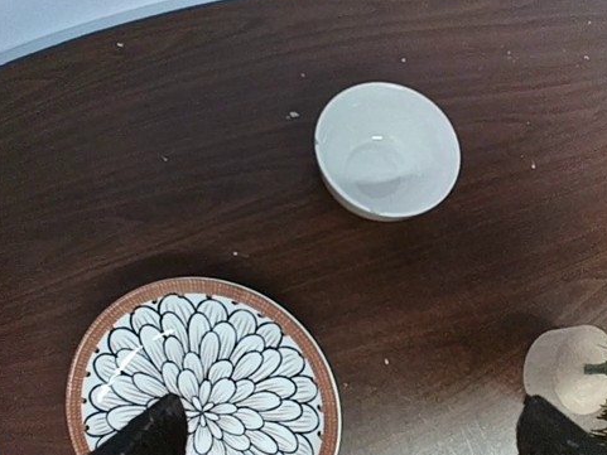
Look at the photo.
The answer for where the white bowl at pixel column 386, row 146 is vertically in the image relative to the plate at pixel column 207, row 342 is up.
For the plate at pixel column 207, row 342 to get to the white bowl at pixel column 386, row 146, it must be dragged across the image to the right.
